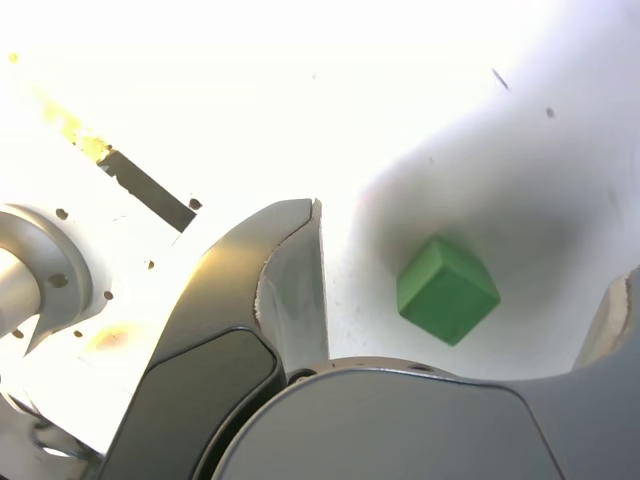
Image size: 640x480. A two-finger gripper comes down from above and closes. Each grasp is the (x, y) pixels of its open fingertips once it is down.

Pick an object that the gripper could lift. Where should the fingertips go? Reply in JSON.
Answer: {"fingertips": [[386, 319], [493, 226]]}

